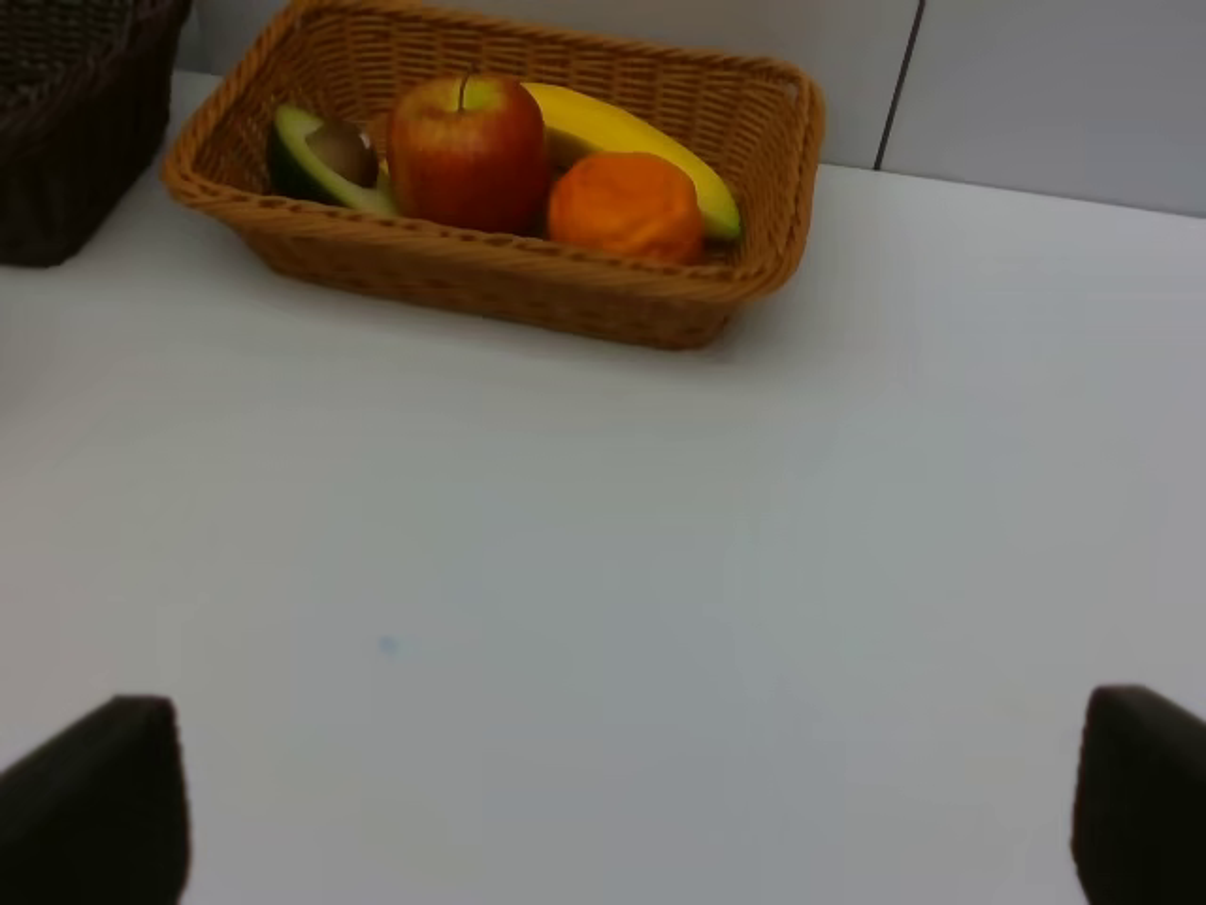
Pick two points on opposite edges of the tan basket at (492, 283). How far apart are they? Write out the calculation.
Real size ≈ 29.4 cm
Edge pixels: (193, 117), (808, 220)
Size in pixels = √((808 − 193)² + (220 − 117)²) = 624 px
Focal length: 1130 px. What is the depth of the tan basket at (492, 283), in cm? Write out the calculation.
Depth = focal length × real size / size in pixels = 1130 × 29.4 / 624 = 53.2 cm
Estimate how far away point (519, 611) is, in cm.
45.1
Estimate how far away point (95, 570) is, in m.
0.454
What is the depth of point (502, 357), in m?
0.552
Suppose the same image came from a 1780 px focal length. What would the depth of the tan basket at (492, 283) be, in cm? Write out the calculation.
Depth = focal length × real size / size in pixels = 1780 × 29.4 / 624 = 83.9 cm
